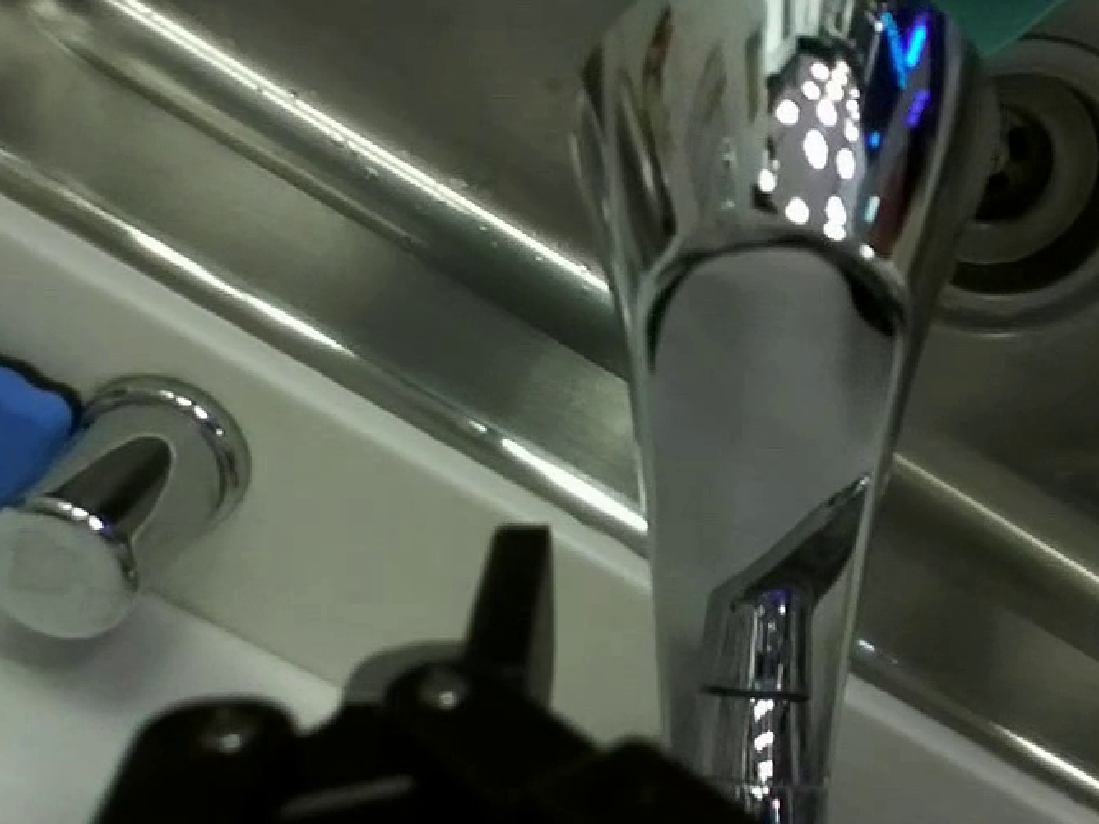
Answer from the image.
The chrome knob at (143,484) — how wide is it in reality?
My estimate is 4.3 cm.
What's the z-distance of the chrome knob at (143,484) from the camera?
34.1 cm, roughly.
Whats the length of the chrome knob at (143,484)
8.0 cm, roughly.
